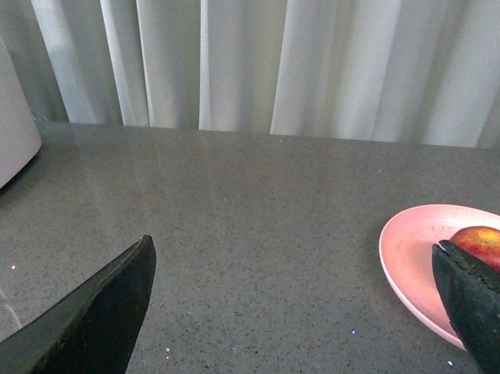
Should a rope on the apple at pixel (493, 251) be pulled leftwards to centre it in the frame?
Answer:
yes
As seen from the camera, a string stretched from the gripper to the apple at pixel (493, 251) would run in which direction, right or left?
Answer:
right
